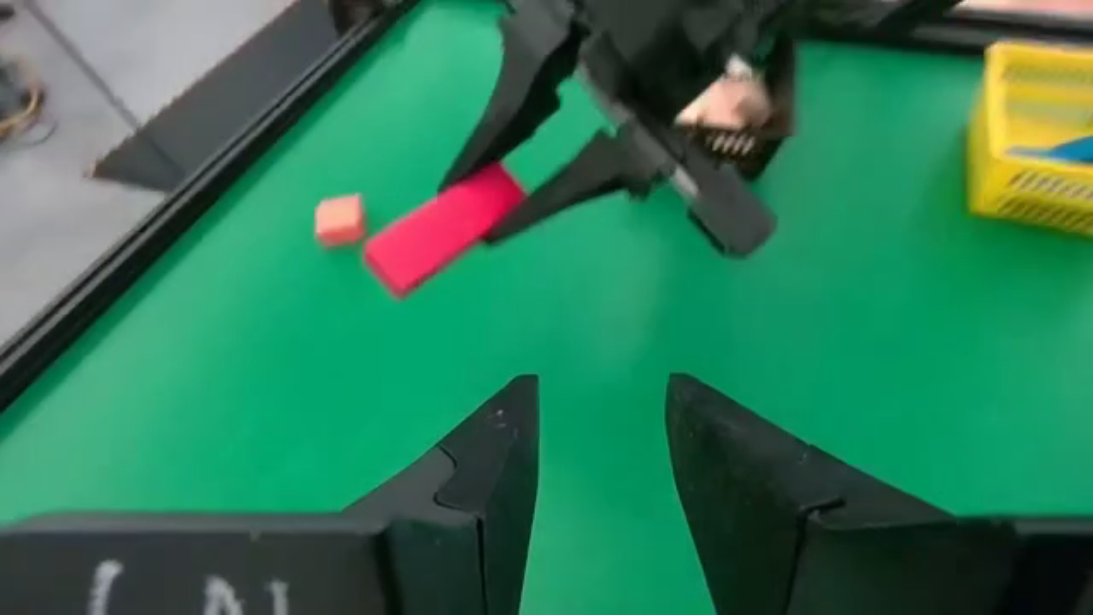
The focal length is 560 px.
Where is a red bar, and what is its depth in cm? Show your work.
Pixel: (441, 226)
Endpoints: (376, 275), (513, 178)
Size in the image = sqrt((513 - 376)^2 + (275 - 178)^2) = 168 px
Physical size: about 7.3 cm
Depth = focal length * physical size / size in the image = 560 * 7.3 / 168 = 24.3 cm
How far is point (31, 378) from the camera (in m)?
0.340
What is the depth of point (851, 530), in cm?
5.3
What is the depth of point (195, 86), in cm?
225.0
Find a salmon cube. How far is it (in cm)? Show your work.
Pixel: (340, 217)
Endpoints: (315, 221), (366, 221)
Size in the image = 366 - 315 = 51 px
Physical size: about 3.6 cm
Depth = focal length * physical size / size in the image = 560 * 3.6 / 51 = 39.5 cm
